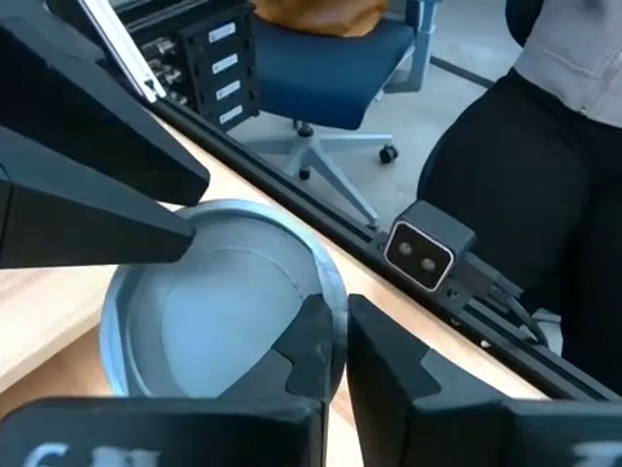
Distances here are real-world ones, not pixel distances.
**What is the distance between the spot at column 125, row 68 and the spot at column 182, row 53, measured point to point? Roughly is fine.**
My estimate is 15 centimeters.

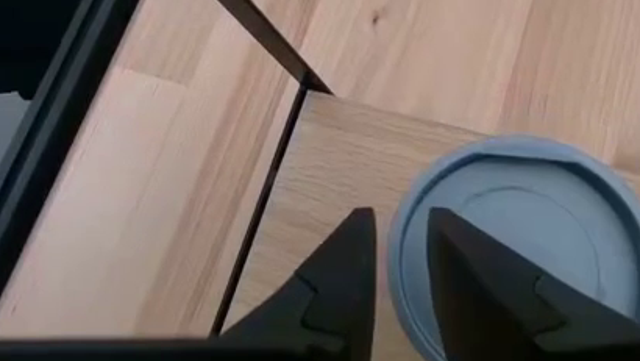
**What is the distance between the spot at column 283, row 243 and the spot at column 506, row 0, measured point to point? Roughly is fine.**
My estimate is 14 centimeters.

